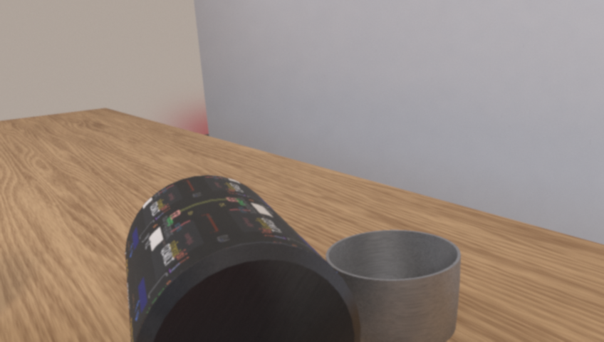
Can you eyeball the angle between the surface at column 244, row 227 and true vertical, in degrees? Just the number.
86
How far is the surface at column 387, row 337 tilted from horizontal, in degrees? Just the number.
85
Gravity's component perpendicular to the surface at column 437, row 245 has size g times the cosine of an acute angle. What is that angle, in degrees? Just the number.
89
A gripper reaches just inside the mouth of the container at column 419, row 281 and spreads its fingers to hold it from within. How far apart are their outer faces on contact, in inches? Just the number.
2
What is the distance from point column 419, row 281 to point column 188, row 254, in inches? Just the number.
4
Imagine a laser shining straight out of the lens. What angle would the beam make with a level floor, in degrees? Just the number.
13
